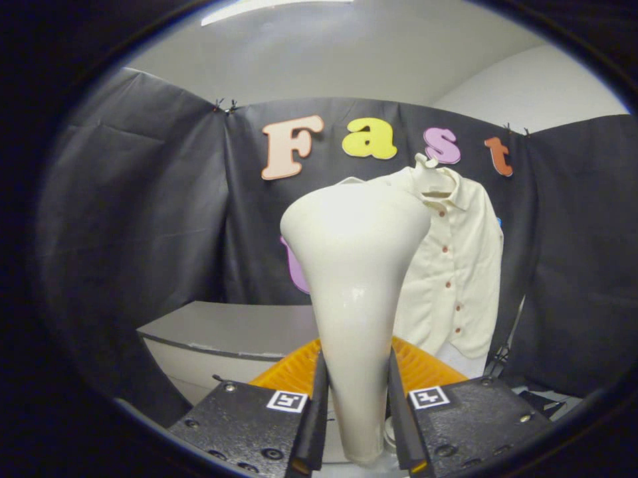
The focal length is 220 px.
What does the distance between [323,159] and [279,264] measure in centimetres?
48.9

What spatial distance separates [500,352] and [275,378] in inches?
56.29

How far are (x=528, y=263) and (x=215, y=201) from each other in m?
1.509

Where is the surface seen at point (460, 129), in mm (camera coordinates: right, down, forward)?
(656, -646, 775)

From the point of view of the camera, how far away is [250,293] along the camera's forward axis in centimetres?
80.2

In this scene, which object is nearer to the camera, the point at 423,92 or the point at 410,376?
the point at 410,376

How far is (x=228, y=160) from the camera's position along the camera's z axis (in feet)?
2.579

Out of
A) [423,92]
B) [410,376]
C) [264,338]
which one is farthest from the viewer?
[423,92]

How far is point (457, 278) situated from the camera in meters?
0.438

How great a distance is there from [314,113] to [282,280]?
0.800m

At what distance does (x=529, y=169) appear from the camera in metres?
0.721

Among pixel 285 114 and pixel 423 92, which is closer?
pixel 285 114

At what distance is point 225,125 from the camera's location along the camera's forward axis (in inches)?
31.19

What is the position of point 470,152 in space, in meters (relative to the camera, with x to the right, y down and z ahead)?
(0.686, -0.492, 0.770)

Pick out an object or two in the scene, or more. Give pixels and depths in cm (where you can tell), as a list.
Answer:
- grey table (228,325): 45.4 cm
- shirt (457,265): 44.2 cm
- garment steamer (354,292): 10.4 cm
- hanger (428,174)

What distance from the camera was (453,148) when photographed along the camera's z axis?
0.772 m

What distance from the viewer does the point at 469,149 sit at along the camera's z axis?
770mm

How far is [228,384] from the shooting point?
66 mm
